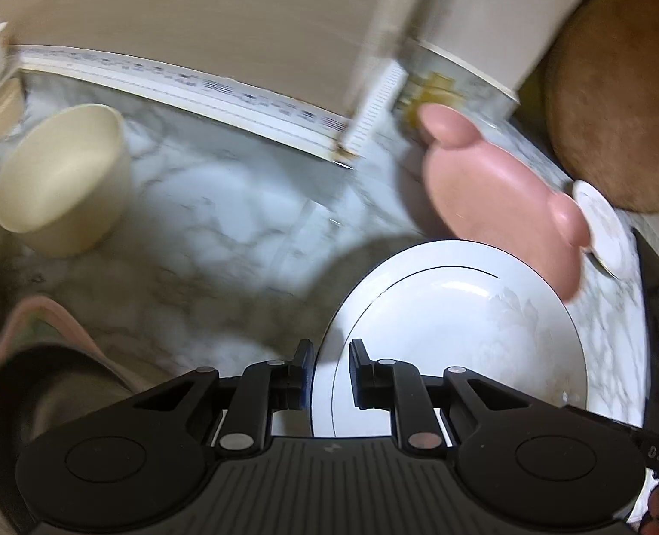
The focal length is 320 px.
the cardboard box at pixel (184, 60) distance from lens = 172 mm
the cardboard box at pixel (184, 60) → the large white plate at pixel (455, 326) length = 257 mm
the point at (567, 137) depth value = 316 mm
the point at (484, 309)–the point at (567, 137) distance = 319 mm
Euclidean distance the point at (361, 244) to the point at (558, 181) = 332 mm
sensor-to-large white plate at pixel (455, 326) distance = 194 mm
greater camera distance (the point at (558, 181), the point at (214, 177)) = the point at (558, 181)
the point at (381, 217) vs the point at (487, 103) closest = the point at (381, 217)
